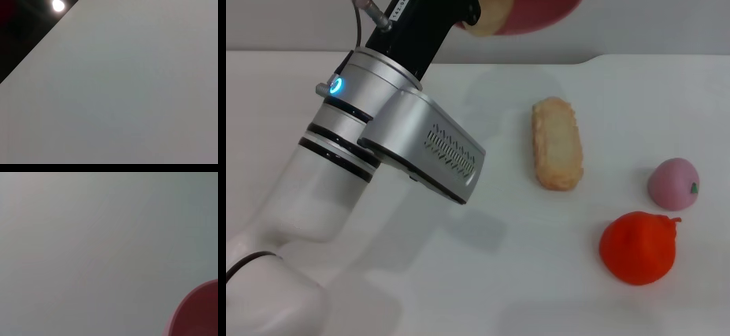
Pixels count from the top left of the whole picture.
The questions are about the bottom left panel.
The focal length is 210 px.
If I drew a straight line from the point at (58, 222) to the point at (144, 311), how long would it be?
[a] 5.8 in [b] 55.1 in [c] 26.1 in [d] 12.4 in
[d] 12.4 in
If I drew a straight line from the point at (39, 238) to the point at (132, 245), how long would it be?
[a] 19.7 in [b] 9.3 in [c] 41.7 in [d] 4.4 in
[b] 9.3 in
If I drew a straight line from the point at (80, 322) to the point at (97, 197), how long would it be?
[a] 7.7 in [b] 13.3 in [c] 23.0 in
[b] 13.3 in
